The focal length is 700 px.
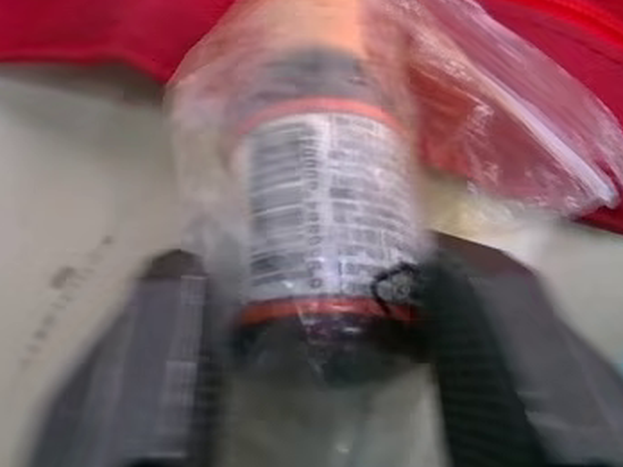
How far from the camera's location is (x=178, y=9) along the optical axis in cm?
12.3

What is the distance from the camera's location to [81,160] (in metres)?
0.117

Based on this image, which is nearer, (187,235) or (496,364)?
(496,364)

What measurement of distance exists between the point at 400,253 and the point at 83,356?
0.137 feet

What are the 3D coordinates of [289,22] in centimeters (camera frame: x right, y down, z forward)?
(-0.3, -3.1, 10.3)

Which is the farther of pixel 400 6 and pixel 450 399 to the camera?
pixel 400 6

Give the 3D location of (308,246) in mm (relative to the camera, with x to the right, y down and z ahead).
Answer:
(0, 1, 86)

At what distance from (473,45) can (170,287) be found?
69 millimetres

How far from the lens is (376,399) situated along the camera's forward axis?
9.0 cm

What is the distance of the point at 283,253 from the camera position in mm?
86

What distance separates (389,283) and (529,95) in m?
0.049

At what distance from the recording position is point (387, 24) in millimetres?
109

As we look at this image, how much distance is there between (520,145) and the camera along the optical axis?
0.117 m

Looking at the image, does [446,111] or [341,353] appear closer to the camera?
[341,353]

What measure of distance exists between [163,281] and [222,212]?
0.017 m

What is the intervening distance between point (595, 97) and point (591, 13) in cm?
1.7

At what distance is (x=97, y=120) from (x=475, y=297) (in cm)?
7.6

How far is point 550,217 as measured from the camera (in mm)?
128

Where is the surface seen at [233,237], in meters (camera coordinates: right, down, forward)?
(-0.010, 0.000, 0.090)

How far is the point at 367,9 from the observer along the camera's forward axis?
108 mm

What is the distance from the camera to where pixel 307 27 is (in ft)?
0.335
